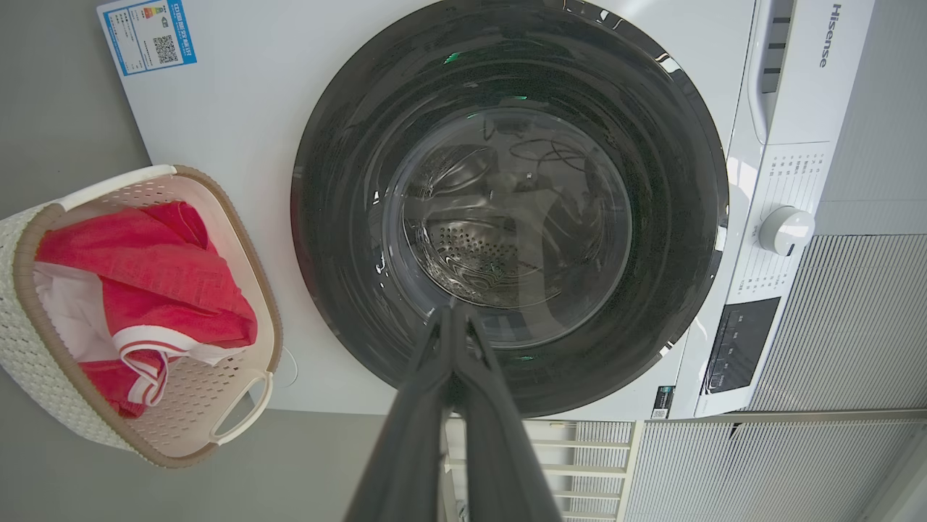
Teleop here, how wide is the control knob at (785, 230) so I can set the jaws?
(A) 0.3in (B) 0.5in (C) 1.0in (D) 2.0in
(D)
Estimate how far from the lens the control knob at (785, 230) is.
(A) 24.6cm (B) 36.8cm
(B)
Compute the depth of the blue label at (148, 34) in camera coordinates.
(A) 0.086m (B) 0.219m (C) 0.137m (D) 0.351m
(D)
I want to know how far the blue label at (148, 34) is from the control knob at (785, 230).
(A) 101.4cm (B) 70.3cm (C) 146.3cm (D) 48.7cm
(B)
